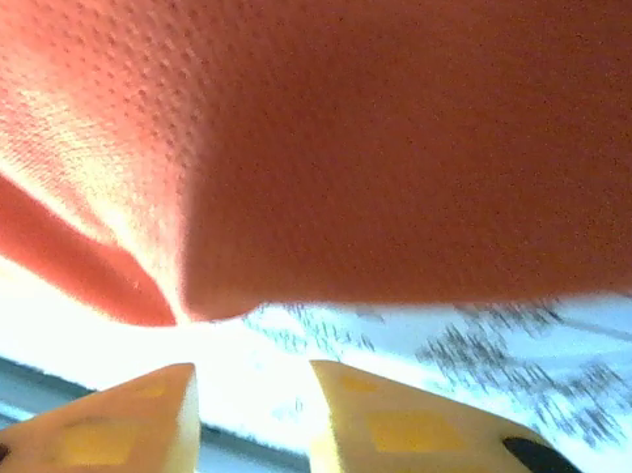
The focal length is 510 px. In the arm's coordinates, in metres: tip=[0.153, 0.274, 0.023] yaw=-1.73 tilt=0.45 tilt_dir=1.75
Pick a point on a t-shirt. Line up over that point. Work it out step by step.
T-shirt: at (348, 76)
Where the gripper would land: (284, 326)
Offset right in the picture ≈ 0.008 m
Offset up in the picture ≈ 0.056 m
Picture right, in the arm's axes = (cos(yaw), sin(yaw)) = (cos(-1.73), sin(-1.73)) = (-0.159, -0.987)
Picture up, in the arm's axes = (-sin(yaw), cos(yaw)) = (0.987, -0.159)
Move = offset right * picture right + offset up * picture up = 0.008 * (-0.159, -0.987) + 0.056 * (0.987, -0.159) = (0.054, -0.017) m
Goal = tip + move = (0.153, 0.274) + (0.054, -0.017) = (0.207, 0.257) m
Distance to move = sqrt(0.054^2 + (-0.017)^2) = 0.057 m
Already lined up (within 0.02 m)? 0.057 >= 0.02, so no
